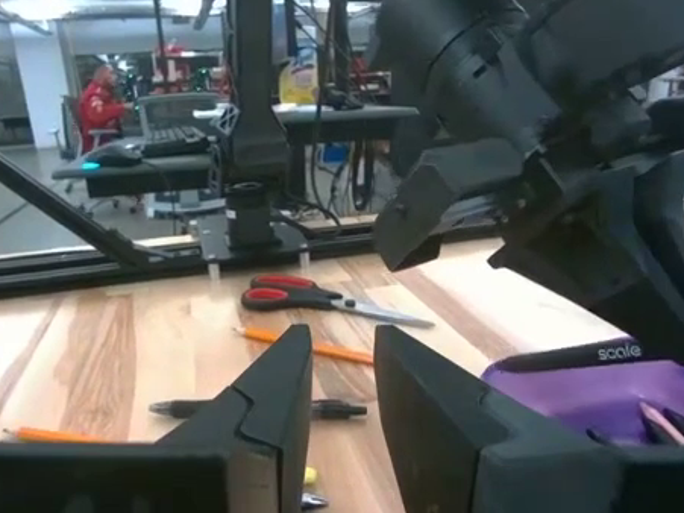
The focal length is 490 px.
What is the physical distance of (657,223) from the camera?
8.04 inches

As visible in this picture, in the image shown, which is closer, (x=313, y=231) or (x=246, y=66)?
(x=246, y=66)

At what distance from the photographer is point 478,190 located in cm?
17.6

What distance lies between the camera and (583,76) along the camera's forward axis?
7.67 inches

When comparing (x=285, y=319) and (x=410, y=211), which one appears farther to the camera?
(x=285, y=319)

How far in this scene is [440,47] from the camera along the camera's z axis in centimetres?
23.3

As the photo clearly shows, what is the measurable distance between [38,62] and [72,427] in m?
4.755

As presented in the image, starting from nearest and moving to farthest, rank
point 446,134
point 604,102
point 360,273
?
point 604,102 → point 446,134 → point 360,273

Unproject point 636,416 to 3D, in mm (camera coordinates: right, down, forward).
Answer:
(182, 100, 323)

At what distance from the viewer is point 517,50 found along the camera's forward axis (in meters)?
0.212

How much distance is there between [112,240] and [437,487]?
21.08 inches

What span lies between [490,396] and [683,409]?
1.044 ft

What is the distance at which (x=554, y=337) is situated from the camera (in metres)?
0.424

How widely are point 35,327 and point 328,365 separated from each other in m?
0.288

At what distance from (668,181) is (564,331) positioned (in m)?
0.257

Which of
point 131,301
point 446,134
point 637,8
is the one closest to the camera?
point 637,8

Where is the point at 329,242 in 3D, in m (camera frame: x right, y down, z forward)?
(-0.017, -0.018, 0.624)

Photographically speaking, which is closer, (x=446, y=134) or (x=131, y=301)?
(x=446, y=134)

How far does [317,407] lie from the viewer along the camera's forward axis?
322 millimetres

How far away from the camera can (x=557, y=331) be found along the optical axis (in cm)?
43.6

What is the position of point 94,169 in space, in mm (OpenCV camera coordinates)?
(-502, -177, 952)

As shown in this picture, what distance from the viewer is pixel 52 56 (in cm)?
399.5

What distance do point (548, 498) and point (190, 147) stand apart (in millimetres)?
1132
